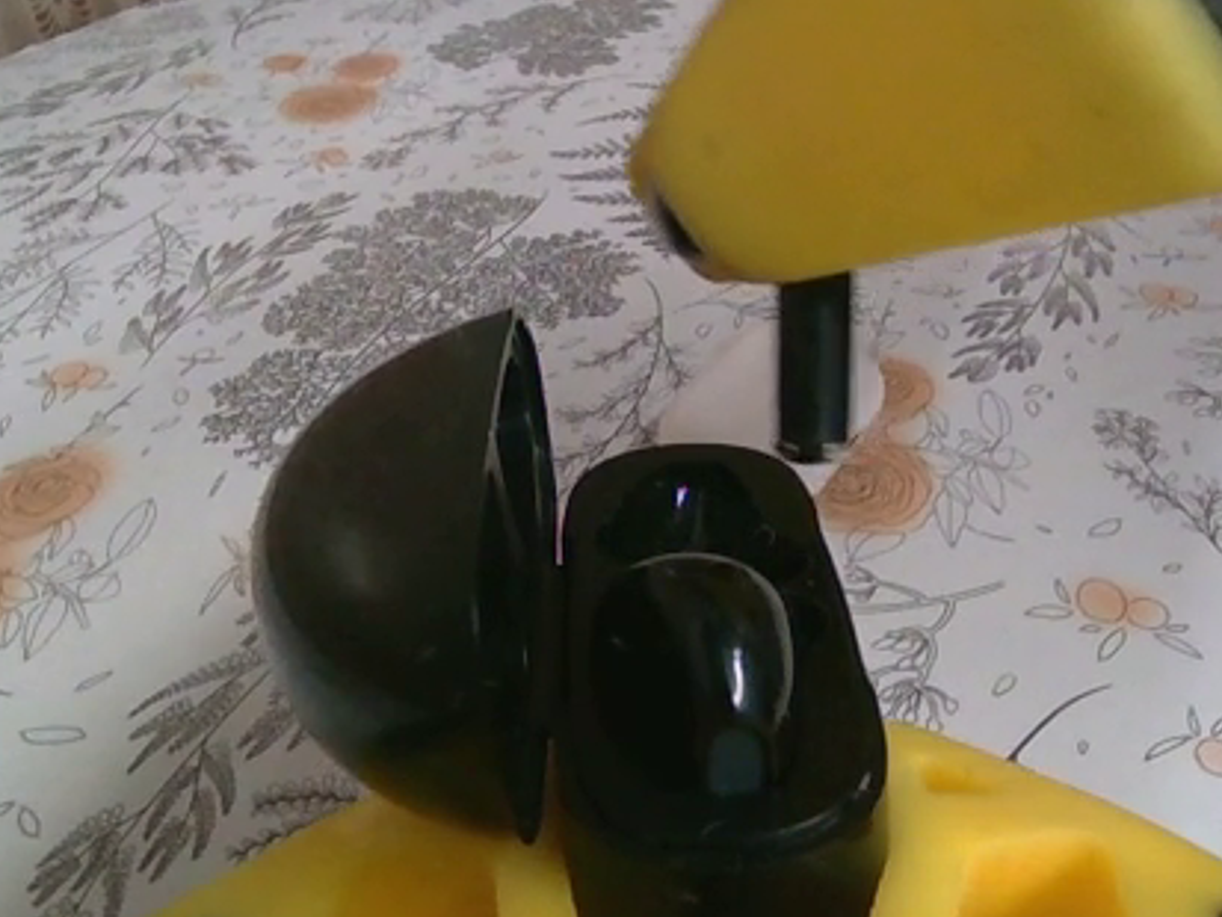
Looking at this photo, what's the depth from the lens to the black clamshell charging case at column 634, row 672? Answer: It's about 71 millimeters away.
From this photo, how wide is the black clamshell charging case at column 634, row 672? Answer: Somewhere near 47 millimeters.
